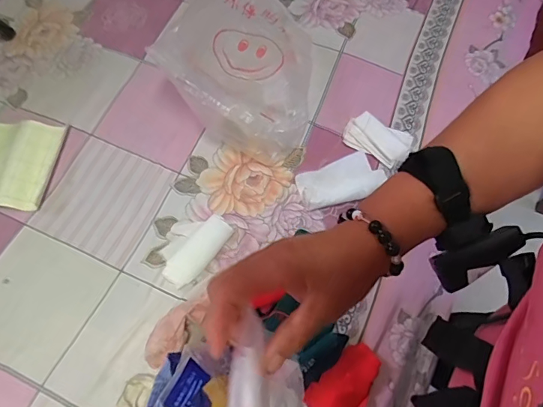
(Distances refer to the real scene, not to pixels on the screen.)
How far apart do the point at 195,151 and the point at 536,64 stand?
2.118ft

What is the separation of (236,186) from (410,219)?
0.531 metres

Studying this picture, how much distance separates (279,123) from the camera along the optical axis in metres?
0.770

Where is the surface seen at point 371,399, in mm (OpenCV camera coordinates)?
(150, 290, 649)

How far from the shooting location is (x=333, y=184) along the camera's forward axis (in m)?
0.776

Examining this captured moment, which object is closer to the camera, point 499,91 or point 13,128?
point 499,91

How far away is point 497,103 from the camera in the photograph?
1.029 feet

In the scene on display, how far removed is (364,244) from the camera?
311mm

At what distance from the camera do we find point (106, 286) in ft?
2.470

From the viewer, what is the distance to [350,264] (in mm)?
304

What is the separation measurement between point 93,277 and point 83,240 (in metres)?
0.072

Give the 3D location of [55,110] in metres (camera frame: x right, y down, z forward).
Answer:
(-0.442, -0.193, 0.904)

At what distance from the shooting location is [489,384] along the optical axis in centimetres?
28.2

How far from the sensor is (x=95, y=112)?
890 mm

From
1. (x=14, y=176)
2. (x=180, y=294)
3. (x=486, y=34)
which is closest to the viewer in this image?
(x=180, y=294)

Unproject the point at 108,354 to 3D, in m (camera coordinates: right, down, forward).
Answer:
(-0.254, 0.235, 0.710)

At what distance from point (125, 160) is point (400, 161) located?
0.530 m

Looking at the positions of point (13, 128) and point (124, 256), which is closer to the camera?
point (124, 256)

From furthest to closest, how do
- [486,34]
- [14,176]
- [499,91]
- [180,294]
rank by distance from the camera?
[486,34], [14,176], [180,294], [499,91]

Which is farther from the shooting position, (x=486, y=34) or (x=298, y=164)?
(x=486, y=34)

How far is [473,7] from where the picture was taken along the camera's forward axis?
3.082 ft

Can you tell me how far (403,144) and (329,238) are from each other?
55.9cm

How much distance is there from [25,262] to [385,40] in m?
0.854
